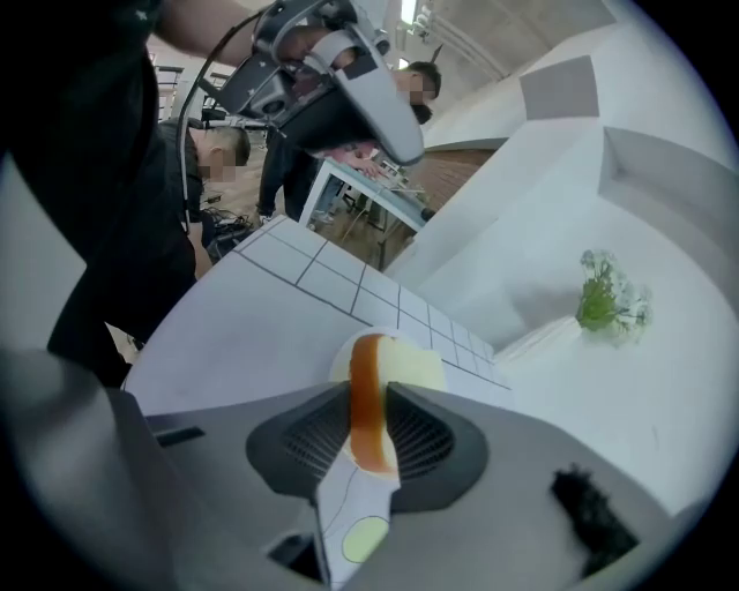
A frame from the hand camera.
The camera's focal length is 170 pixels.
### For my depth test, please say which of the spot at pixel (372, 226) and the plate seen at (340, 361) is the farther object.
spot at pixel (372, 226)

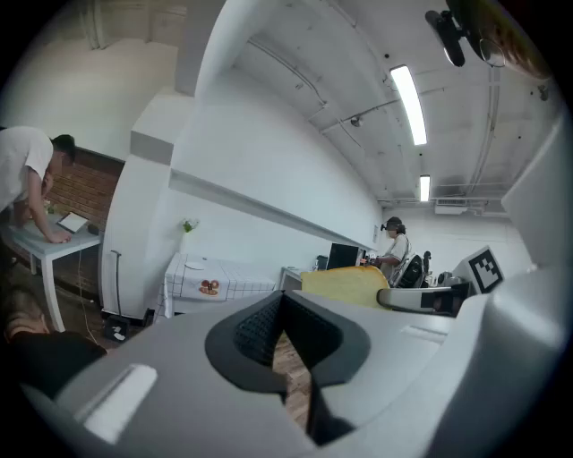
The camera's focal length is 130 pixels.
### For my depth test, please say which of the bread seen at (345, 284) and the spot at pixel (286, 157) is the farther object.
spot at pixel (286, 157)

